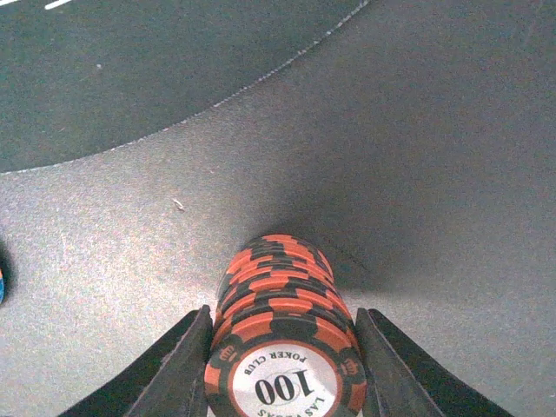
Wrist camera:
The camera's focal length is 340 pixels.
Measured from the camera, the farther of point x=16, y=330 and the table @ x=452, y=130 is point x=16, y=330.
